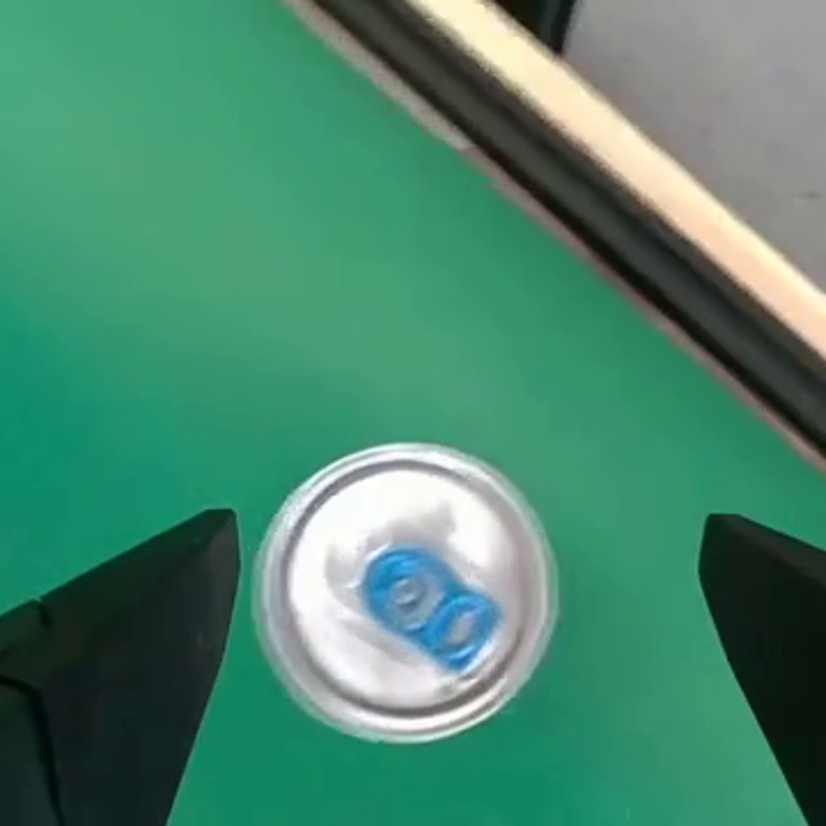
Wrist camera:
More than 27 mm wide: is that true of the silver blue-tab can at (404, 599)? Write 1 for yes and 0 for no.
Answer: 1
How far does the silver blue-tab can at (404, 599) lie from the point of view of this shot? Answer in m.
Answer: Somewhere near 0.131 m.
